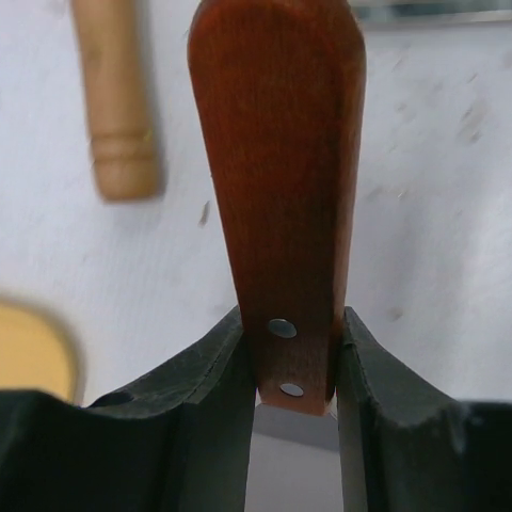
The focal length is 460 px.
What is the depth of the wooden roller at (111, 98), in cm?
20.3
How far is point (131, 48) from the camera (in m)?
0.212
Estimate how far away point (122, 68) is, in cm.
20.9
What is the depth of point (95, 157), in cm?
21.2
